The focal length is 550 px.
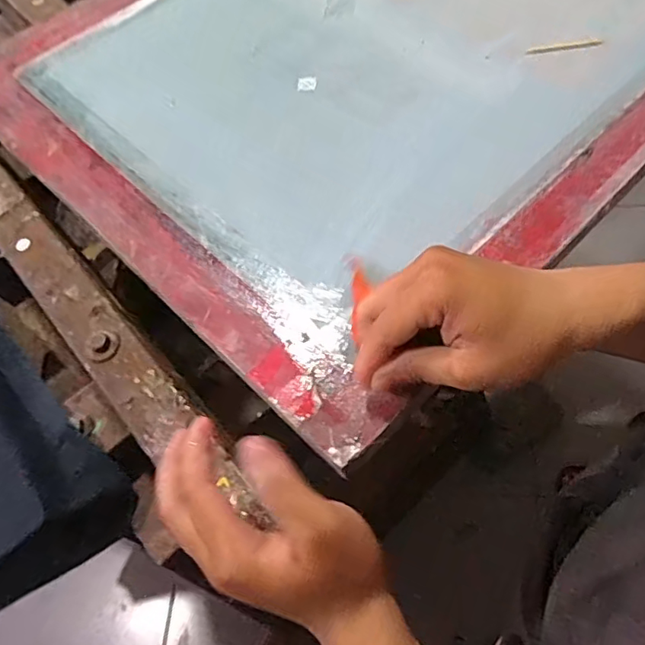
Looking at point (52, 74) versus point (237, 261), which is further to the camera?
point (52, 74)

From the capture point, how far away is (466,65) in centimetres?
41.9

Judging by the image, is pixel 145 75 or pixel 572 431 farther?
pixel 145 75

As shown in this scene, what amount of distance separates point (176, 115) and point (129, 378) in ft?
0.655

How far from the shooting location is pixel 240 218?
0.375 meters

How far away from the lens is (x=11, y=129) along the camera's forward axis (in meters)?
0.447

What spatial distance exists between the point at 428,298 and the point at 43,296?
297mm

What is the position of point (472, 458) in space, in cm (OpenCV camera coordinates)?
(11.2, 10.1, 38.7)

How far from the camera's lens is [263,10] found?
1.608 feet

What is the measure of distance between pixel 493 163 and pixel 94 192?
0.273 metres

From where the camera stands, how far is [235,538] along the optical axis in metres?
0.238

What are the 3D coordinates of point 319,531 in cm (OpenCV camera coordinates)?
(0.0, 8.7, 22.3)

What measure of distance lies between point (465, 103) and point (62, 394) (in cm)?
38.6

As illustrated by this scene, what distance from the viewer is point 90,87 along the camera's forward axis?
1.504 feet

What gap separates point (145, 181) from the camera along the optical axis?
0.403m

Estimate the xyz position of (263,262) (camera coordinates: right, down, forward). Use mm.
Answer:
(-34, -36, 351)

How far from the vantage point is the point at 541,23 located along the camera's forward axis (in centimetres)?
42.4

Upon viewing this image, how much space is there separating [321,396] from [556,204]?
19.5 centimetres

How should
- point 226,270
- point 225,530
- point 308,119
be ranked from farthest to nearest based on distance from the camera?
point 308,119 > point 226,270 > point 225,530

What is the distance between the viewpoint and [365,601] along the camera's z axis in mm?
234

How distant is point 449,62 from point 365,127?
0.090 meters

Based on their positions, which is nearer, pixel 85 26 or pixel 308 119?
pixel 308 119

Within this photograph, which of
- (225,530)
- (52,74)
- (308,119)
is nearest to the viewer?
(225,530)
